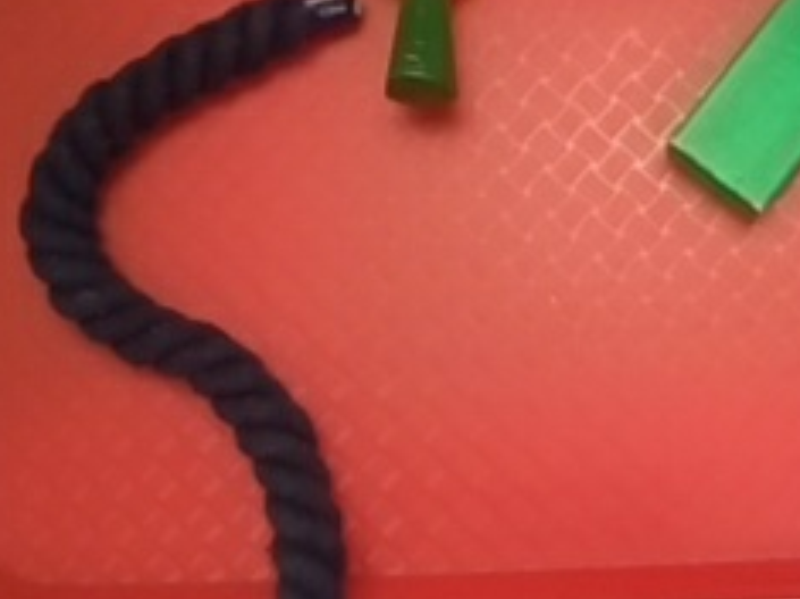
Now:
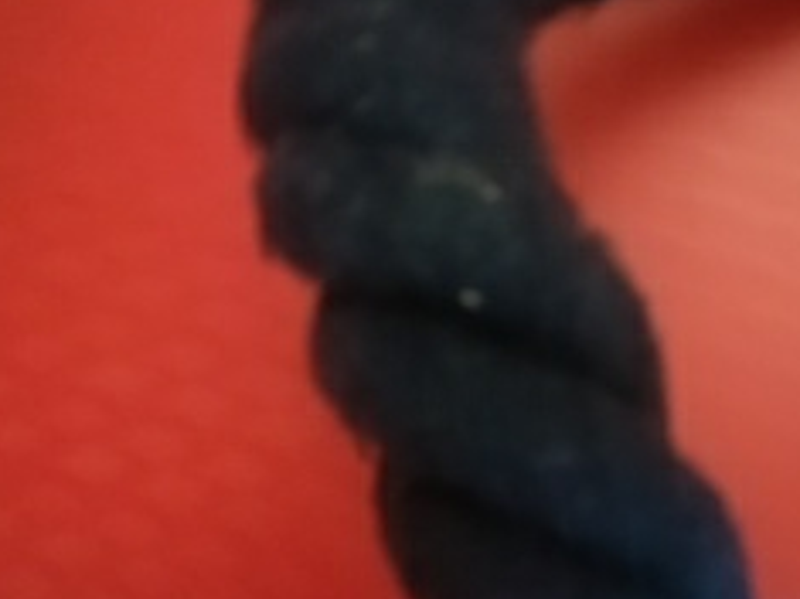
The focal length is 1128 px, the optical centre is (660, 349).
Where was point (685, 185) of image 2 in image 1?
[479, 194]
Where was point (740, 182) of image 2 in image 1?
[505, 185]
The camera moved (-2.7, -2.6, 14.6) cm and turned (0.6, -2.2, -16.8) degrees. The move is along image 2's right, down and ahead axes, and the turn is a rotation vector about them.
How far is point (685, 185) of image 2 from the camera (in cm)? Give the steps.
Match in image 1: (479, 194)
Lens distortion: small
Corrected for the turn = (479, 194) rotated by (-0.6, 2.2, 16.8) degrees = (573, 167)
Parallax in x = 573 - 685 = -112 px
Pixels from centre = 573 - 660 = -87 px
Depth = (focal length × move right - pixels from centre × move ahead) / parallax = (1128 × (-2.7) - (-87) × 14.6) / (-112) = (-3045.6 - (-1270.2)) / (-112) = -1775.4 / (-112) = 15.9 cm
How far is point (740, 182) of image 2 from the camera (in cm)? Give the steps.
Match in image 1: (505, 185)
Lens distortion: small
Corrected for the turn = (505, 185) rotated by (-0.6, 2.2, 16.8) degrees = (600, 166)
Parallax in x = 600 - 740 = -140 px
Pixels from centre = 600 - 660 = -60 px
Depth = (focal length × move right - pixels from centre × move ahead) / parallax = (1128 × (-2.7) - (-60) × 14.6) / (-140) = (-3045.6 - (-876)) / (-140) = -2169.6 / (-140) = 15.5 cm
